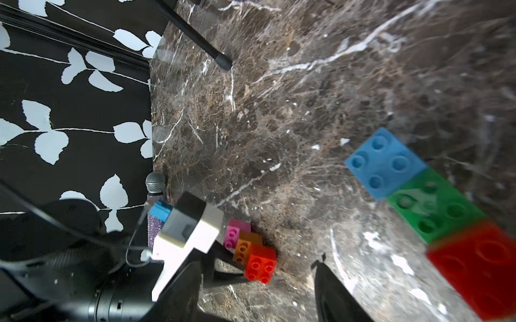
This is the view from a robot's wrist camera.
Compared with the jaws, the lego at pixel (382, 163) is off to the right.
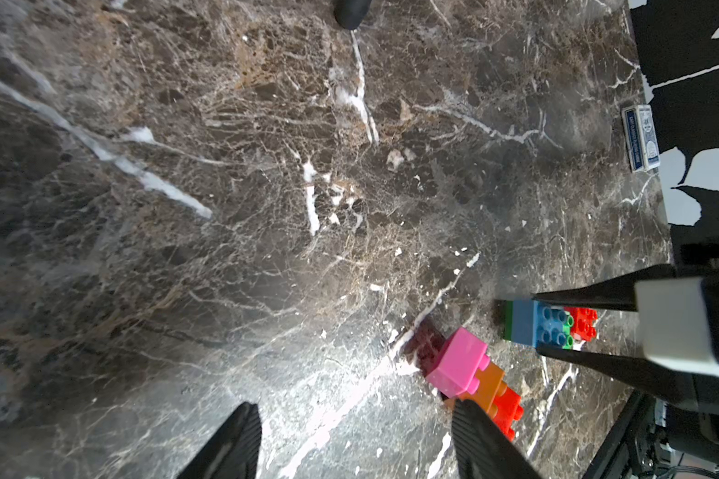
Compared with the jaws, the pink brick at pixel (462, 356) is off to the right.
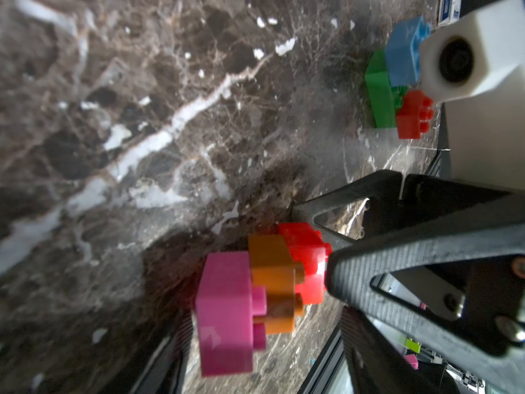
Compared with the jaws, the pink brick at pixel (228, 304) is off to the left.
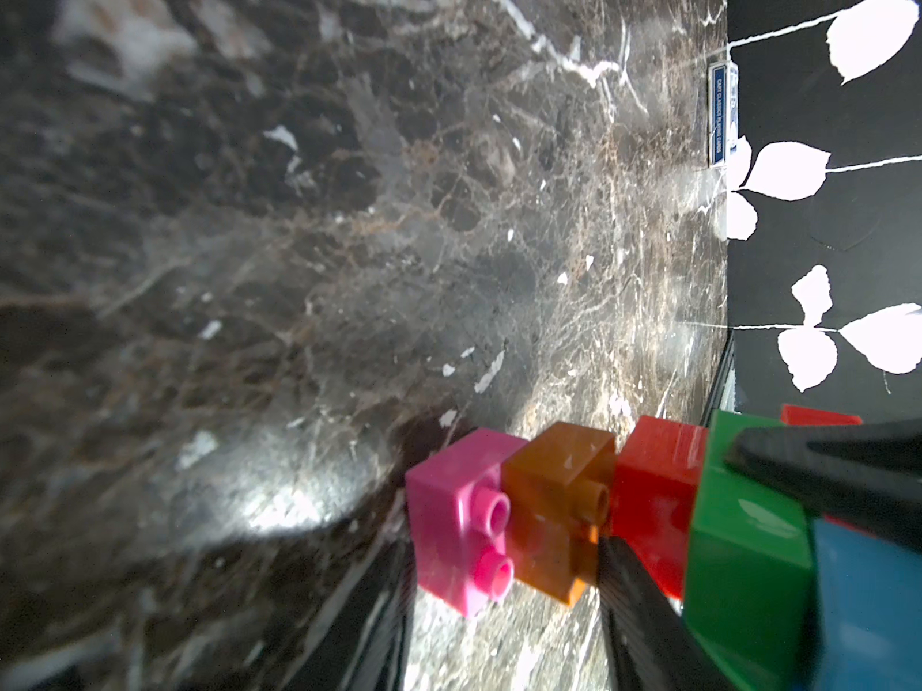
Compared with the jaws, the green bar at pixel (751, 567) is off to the right.
